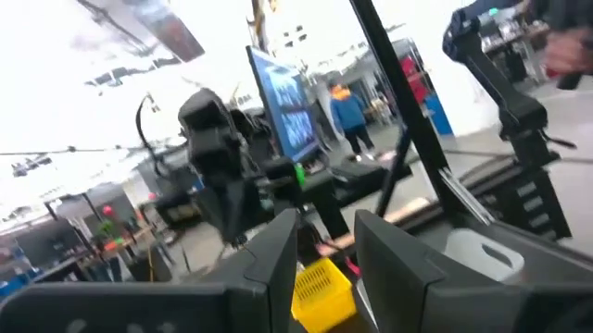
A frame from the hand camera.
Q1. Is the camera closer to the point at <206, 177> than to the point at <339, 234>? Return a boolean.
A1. true

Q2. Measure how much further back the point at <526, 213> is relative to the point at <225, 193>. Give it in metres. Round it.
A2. 0.33 m

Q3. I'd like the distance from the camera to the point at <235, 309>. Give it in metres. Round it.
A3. 0.04 m

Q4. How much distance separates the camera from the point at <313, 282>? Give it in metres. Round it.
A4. 0.65 m

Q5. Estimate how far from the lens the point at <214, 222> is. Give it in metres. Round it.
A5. 0.36 m

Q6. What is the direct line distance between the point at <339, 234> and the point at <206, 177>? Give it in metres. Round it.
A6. 0.81 m

